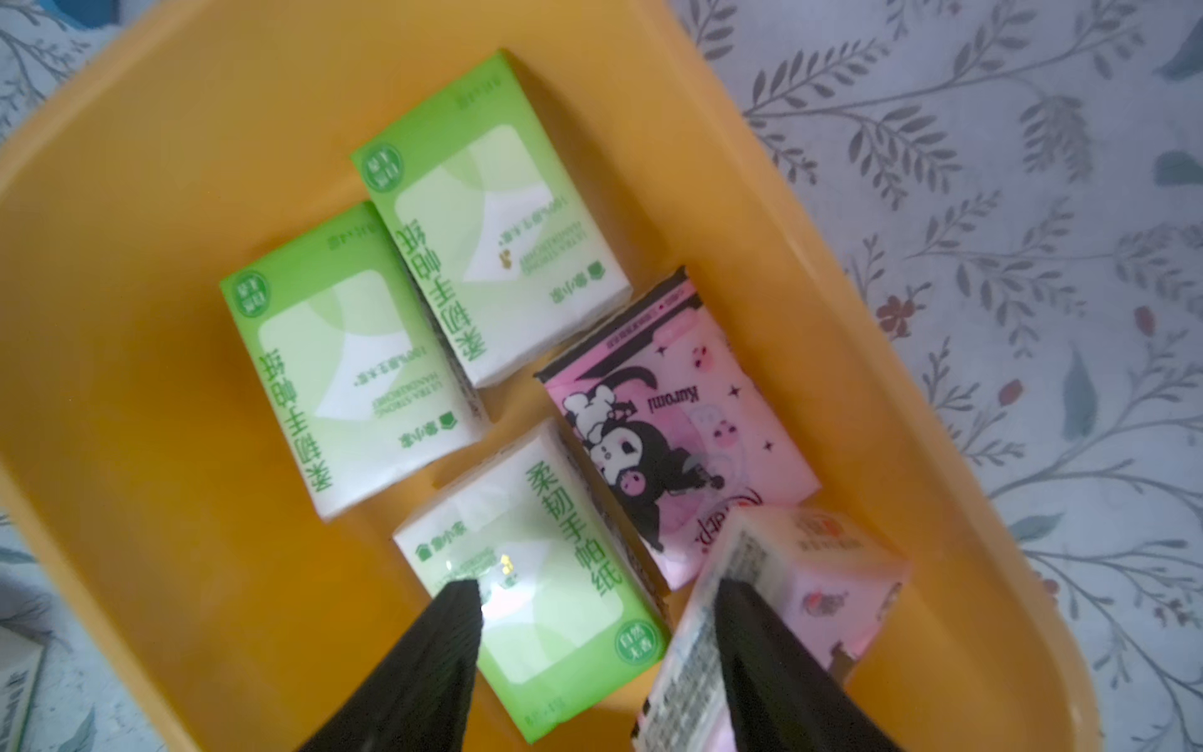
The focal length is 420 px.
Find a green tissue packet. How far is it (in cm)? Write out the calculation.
Position in the image: (373, 398)
Opposite edges: (288, 244), (408, 475)
Size in pixels = sqrt((408 - 288)^2 + (475 - 244)^2) = 260 px
Actual size ≈ 7.0 cm
Distance = focal length * actual size / size in pixels = 420 * 7.0 / 260 = 11.3 cm
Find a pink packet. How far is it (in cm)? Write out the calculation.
Position in the image: (678, 429)
Opposite edges: (603, 476), (752, 382)
Size in pixels = sqrt((752 - 603)^2 + (476 - 382)^2) = 176 px
Actual size ≈ 4.9 cm
Distance = focal length * actual size / size in pixels = 420 * 4.9 / 176 = 11.7 cm
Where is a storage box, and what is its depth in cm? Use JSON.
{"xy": [182, 160], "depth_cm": 10.2}
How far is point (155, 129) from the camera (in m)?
0.092
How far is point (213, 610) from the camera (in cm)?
10.9
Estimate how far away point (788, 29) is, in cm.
14.4
